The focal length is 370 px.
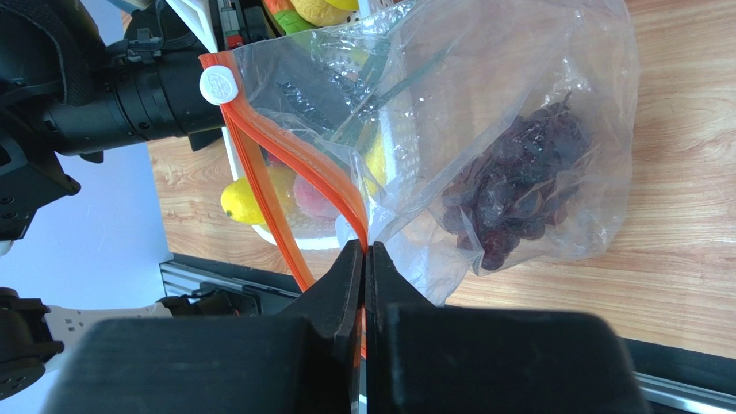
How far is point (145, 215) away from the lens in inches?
33.63

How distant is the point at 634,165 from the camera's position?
0.27 m

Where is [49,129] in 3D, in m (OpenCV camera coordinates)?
(-0.180, -0.044, 0.210)

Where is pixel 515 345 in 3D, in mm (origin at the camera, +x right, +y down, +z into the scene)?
(13, 12, 32)

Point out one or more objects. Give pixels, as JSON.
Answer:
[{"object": "white slider", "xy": [217, 85]}, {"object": "orange-red zipper", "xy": [263, 196]}]

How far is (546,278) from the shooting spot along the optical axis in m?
0.33

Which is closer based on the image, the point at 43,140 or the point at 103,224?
the point at 43,140

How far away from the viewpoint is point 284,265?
1.886 feet

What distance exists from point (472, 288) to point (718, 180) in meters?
0.21

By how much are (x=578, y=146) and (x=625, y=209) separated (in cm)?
6.2

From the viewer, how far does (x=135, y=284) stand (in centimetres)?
85.2

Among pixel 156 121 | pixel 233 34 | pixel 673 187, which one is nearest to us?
pixel 233 34

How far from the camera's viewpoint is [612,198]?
0.28 meters

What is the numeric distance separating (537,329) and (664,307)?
0.33m

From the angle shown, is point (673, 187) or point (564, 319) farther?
point (673, 187)

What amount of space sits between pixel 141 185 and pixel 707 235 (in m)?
0.95

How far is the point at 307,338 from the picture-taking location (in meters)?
0.04

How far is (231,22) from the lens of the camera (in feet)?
0.65
